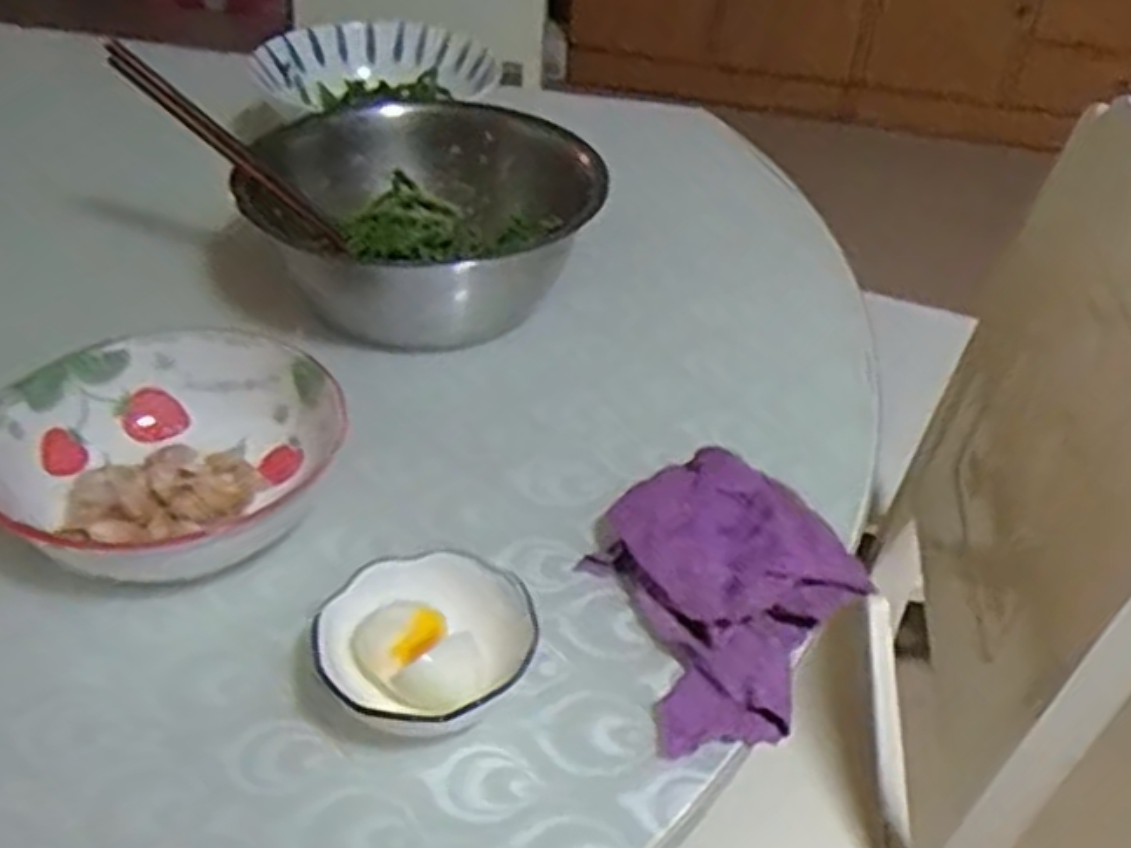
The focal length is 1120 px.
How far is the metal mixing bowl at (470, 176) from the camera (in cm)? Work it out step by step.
Edge pixels: (230, 188), (610, 188)
Actual size ≈ 28.3 cm
Size in pixels = 610 − 230 = 380 px
Distance from the camera = focal length × actual size / size in pixels = 1120 × 28.3 / 380 = 83.4 cm
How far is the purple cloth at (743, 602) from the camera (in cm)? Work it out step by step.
Edge pixels: (669, 465), (787, 735)
Actual size ≈ 16.0 cm
Size in pixels = √((787 − 669)² + (735 − 465)²) = 295 px
Distance from the camera = focal length × actual size / size in pixels = 1120 × 16.0 / 295 = 60.7 cm
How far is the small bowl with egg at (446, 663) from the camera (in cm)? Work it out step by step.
Edge pixels: (309, 642), (538, 642)
Actual size ≈ 11.0 cm
Size in pixels = 538 − 309 = 229 px
Distance from the camera = focal length × actual size / size in pixels = 1120 × 11.0 / 229 = 53.8 cm
